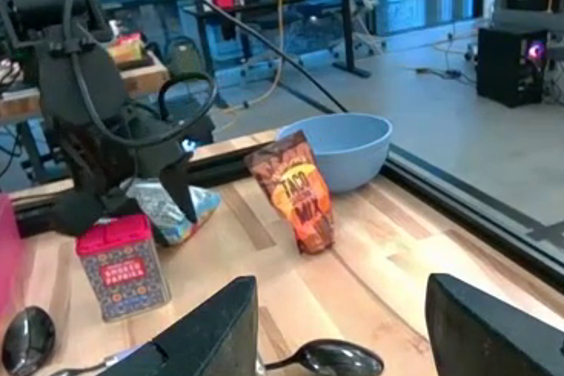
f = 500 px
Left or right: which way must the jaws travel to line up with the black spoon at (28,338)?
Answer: Left, as far as I can tell.
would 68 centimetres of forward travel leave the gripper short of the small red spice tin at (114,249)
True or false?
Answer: false
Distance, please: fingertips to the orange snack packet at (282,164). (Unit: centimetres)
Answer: I'd put it at 40.8 centimetres.
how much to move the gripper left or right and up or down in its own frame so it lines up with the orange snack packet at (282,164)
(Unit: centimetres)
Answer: Shift 3.5 centimetres left and 7.4 centimetres down.
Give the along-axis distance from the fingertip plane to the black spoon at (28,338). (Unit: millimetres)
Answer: Close to 265 millimetres.
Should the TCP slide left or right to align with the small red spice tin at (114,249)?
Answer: I'd say left.
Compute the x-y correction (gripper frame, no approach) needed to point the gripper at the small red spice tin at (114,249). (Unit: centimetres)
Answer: Move the gripper 17.9 centimetres left and 12.7 centimetres down.
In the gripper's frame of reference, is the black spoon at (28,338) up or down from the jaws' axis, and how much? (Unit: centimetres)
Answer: The TCP, moving up or down in the tool frame to center on the black spoon at (28,338), needs to go 19.2 centimetres down.
